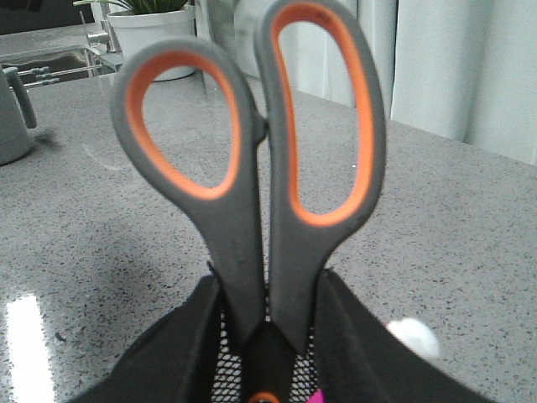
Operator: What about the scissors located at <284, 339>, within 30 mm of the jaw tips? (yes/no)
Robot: yes
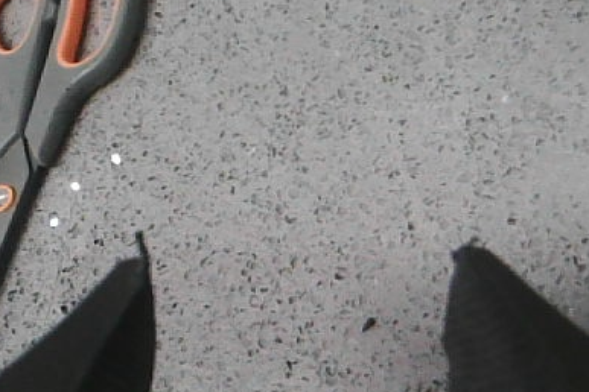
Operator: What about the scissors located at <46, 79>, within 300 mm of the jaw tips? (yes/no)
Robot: yes
